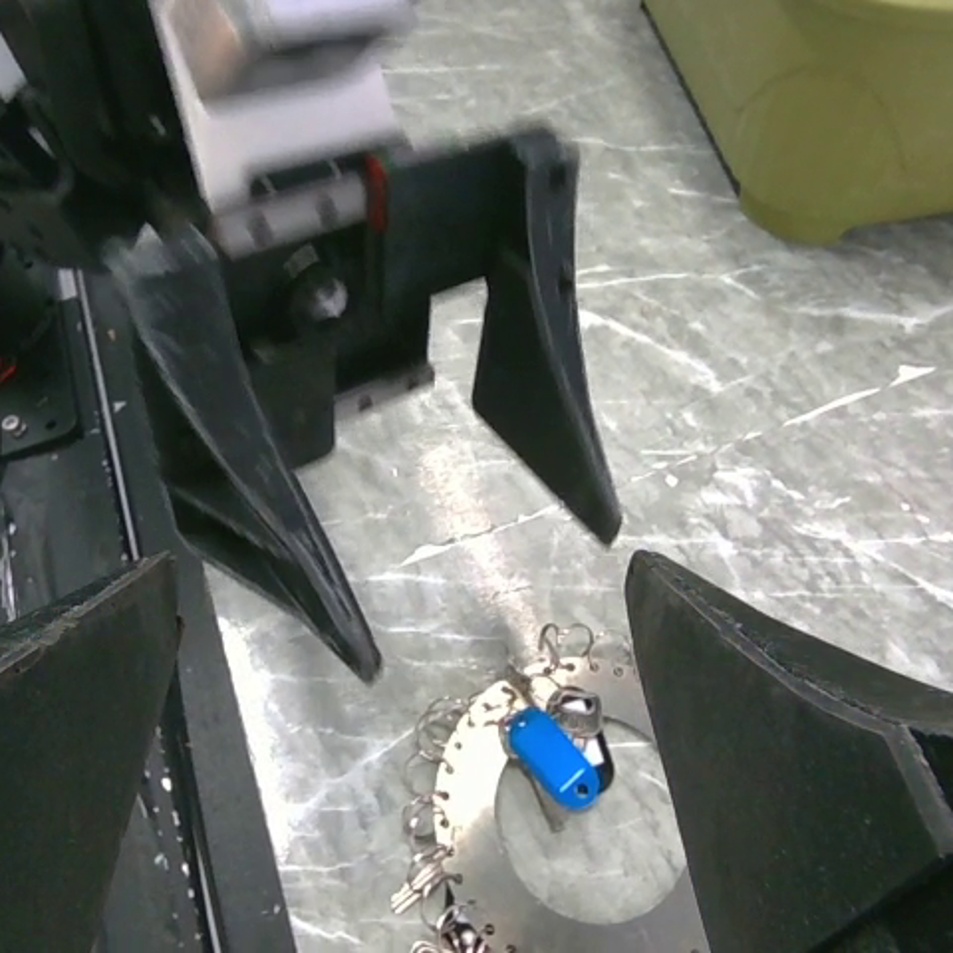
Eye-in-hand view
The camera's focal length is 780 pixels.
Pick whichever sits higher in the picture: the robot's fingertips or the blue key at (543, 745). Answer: The robot's fingertips.
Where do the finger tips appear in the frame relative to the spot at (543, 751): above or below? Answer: Above.
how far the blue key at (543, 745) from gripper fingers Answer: 23.4 cm.
